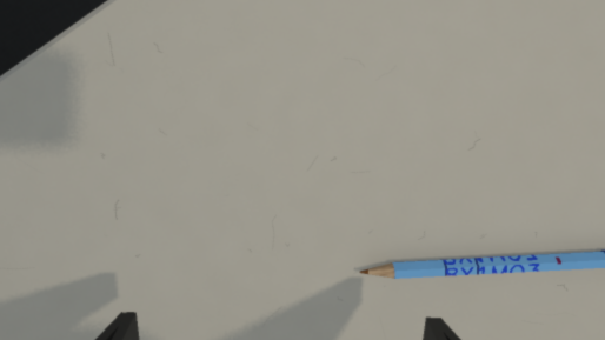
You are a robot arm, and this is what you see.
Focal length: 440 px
Looking at the image, how far left or right of the fingertips is the pencil at pixel column 490, row 265? A rough figure will do.

82 millimetres to the right.

The point at column 260, row 270 vs. the point at column 464, row 155 — which is nearer the gripper?

The point at column 260, row 270.

Give the along-axis distance from the fingertip plane to the pencil at pixel column 490, row 265. A rough figure will do.

32 millimetres.

